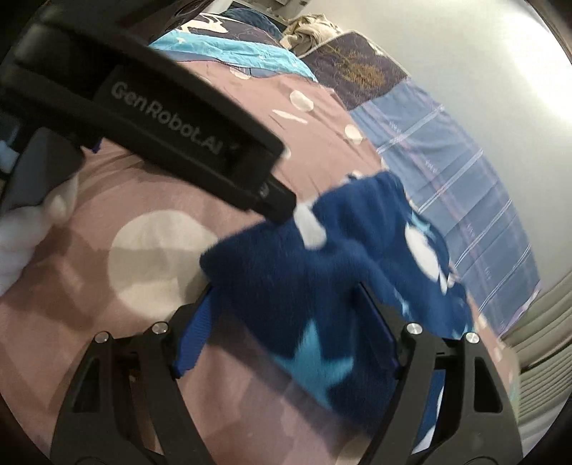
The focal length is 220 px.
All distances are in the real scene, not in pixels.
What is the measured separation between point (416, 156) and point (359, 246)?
93.1 cm

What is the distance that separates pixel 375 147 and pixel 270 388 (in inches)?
37.88

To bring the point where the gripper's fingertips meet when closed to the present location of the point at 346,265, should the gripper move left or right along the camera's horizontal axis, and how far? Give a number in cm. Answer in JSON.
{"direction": "right", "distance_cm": 3.2}

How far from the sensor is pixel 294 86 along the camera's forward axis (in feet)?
1.688

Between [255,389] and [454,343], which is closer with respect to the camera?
[454,343]

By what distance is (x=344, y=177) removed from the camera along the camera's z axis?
0.307 metres

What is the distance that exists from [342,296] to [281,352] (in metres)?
0.042

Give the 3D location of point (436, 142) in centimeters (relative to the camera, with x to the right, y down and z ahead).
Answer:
(71.5, -40.6, 81.0)

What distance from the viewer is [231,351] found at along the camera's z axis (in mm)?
93

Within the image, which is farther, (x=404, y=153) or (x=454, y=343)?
(x=404, y=153)

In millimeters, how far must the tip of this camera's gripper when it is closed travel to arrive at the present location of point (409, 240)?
123

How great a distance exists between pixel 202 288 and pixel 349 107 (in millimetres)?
1045

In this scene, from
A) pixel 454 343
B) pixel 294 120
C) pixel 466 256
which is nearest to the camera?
pixel 454 343

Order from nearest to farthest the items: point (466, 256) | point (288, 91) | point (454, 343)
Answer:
point (454, 343), point (288, 91), point (466, 256)

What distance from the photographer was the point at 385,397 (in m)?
0.080

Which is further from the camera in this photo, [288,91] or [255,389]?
[288,91]

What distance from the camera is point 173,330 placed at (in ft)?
0.228

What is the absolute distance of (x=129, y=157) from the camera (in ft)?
0.398

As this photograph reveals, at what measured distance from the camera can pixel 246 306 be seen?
0.095 meters

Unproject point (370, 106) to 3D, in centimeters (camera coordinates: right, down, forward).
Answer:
(40.6, -58.0, 88.8)

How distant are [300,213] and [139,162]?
11.7 centimetres

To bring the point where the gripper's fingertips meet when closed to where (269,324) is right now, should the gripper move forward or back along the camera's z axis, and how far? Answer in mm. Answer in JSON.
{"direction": "back", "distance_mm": 36}

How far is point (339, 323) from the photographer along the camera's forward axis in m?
0.098

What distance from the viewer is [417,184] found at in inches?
32.06

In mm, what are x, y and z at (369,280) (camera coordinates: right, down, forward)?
(49, 31, 120)

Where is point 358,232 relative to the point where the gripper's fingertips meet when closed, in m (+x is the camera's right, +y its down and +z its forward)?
(0.051, -0.033, 0.023)

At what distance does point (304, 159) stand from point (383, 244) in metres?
0.154
